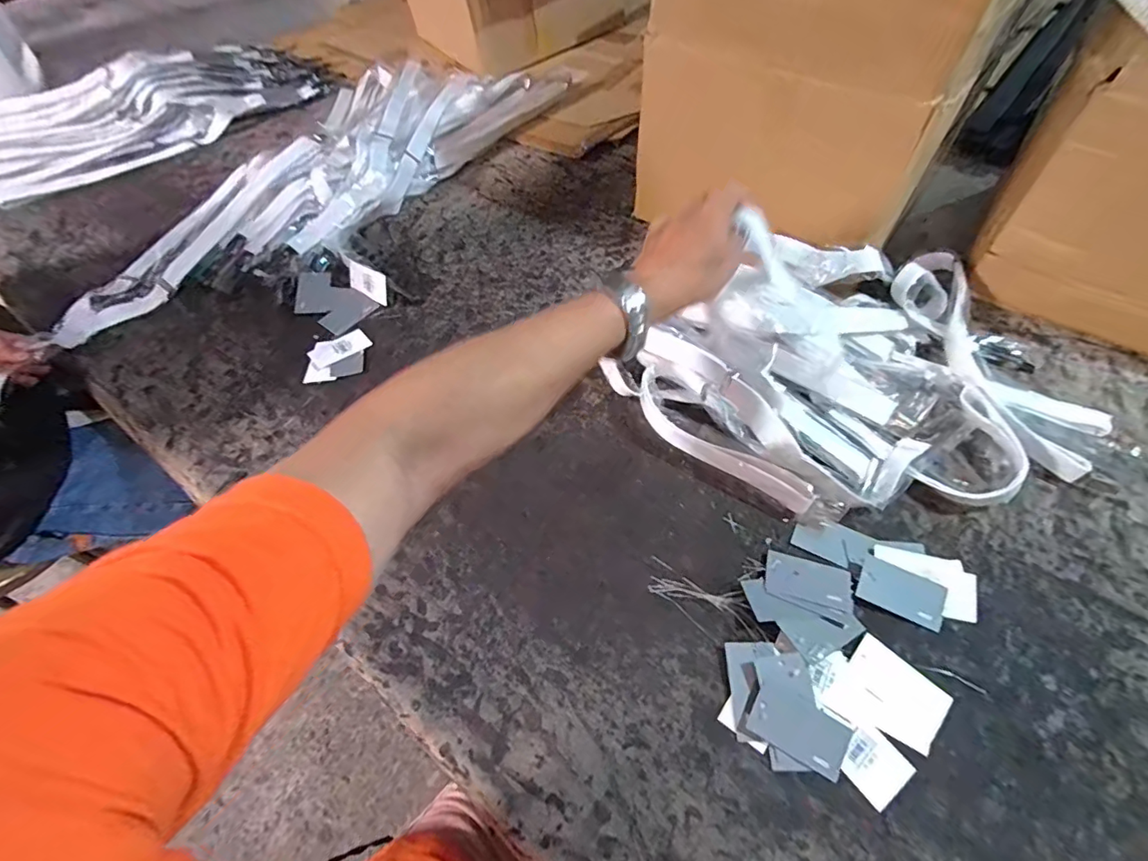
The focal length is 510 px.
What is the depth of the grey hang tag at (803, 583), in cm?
45.5
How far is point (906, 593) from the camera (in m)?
0.445
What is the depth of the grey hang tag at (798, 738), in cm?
39.3
